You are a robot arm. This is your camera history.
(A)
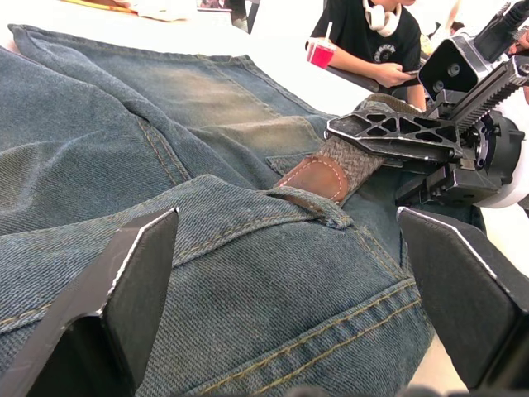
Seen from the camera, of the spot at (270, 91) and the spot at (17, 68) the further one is the spot at (270, 91).
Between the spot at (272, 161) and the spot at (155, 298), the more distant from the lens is the spot at (272, 161).
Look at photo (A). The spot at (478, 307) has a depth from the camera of 0.064m.
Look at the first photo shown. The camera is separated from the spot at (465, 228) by 0.076m.
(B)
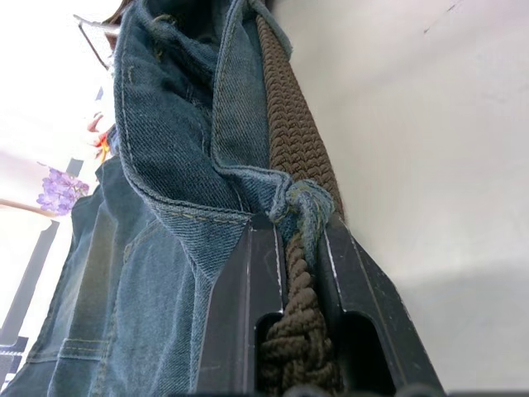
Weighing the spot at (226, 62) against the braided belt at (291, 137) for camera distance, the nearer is the braided belt at (291, 137).
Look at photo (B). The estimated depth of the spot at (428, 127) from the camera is 0.120m.
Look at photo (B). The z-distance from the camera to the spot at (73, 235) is 0.387m.
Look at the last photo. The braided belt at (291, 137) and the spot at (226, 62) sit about 0.059m from each other.
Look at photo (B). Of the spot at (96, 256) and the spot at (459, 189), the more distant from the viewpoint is the spot at (96, 256).
